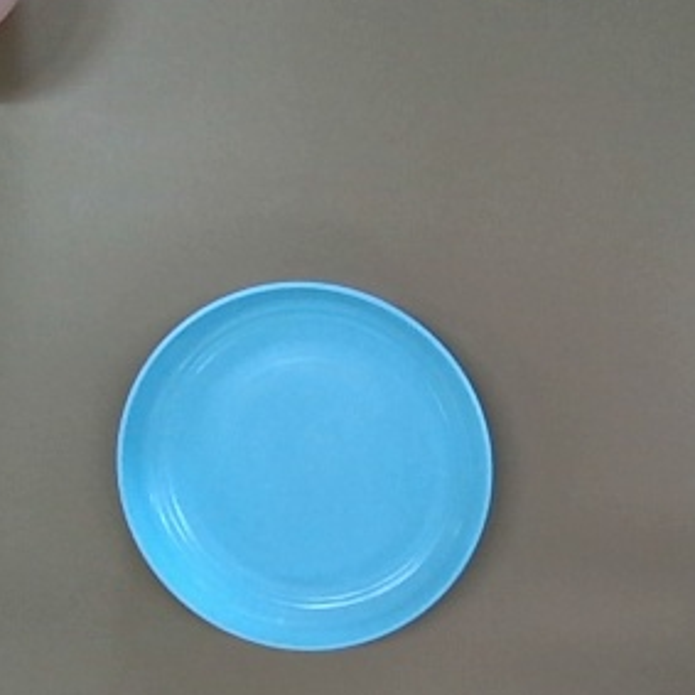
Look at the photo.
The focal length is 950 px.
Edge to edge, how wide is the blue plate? 20.4 cm
